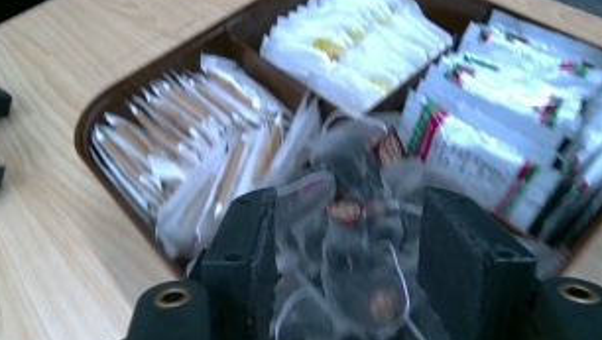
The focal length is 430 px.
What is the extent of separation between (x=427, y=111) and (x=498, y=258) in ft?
0.530

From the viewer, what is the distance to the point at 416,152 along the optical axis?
0.233 m

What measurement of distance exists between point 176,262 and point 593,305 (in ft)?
0.626

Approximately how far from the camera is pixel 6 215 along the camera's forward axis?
0.300 m

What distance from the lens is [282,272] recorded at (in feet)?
0.607

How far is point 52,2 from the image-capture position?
1.524 ft

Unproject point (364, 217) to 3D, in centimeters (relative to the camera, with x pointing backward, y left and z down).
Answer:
(-19.9, -3.0, 2.2)

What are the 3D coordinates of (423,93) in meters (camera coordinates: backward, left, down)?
(-0.231, -0.066, -0.041)

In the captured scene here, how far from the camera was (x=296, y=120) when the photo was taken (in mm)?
253

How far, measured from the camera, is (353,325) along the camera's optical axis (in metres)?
0.167

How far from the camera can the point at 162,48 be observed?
395 mm

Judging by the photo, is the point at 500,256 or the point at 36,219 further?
the point at 36,219

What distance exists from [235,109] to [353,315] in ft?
0.498

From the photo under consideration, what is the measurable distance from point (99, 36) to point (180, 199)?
269mm

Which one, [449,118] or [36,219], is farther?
[36,219]

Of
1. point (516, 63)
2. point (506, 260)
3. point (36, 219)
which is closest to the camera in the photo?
point (506, 260)

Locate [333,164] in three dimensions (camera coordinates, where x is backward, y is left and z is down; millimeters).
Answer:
(-214, -16, -3)

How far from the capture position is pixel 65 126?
1.139 ft

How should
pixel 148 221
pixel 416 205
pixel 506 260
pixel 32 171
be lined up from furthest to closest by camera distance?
1. pixel 32 171
2. pixel 148 221
3. pixel 416 205
4. pixel 506 260

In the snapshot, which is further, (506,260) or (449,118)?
(449,118)

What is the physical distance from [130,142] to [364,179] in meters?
0.140

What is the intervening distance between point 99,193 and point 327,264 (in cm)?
19.5

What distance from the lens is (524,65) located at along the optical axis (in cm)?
25.0
